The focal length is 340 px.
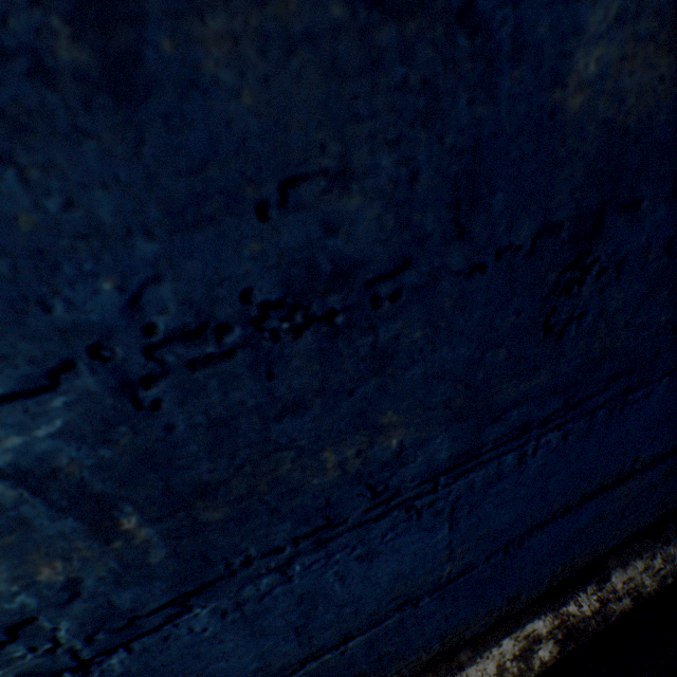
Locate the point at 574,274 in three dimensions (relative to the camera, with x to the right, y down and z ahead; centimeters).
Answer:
(26, -7, 38)

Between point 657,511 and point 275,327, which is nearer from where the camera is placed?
point 275,327

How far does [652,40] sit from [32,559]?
0.68 m

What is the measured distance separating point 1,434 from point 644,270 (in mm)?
660

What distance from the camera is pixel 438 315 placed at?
333 millimetres

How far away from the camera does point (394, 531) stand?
0.49 metres

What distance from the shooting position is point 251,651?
1.66ft

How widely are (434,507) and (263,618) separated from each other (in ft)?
0.94

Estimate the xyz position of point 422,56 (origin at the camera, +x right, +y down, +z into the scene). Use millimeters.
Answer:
(56, -186, 224)

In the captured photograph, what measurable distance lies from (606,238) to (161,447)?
1.62ft

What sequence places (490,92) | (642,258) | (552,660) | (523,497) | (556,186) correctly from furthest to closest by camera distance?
(552,660) → (523,497) → (642,258) → (556,186) → (490,92)

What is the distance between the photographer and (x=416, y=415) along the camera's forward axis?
390 mm

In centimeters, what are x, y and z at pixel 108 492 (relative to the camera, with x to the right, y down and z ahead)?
(-20, 13, 29)

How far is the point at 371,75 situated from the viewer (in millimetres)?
218

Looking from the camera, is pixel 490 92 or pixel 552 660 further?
pixel 552 660

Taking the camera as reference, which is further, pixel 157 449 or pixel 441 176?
pixel 157 449

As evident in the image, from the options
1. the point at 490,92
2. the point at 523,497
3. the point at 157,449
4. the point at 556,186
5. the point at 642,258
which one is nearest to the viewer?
the point at 490,92

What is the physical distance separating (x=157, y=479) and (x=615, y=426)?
2.36 ft

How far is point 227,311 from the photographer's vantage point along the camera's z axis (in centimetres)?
26

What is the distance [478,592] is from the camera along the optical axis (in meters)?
0.75

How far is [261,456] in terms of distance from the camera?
33cm

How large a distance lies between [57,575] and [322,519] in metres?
0.26

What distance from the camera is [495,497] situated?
0.56 m
